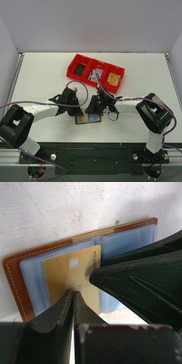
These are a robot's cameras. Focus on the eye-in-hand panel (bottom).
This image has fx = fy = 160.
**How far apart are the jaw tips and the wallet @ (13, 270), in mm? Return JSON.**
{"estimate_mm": 55}

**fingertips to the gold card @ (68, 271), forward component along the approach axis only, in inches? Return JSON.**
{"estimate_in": 0.4}

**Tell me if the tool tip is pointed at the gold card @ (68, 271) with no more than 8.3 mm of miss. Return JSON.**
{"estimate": false}

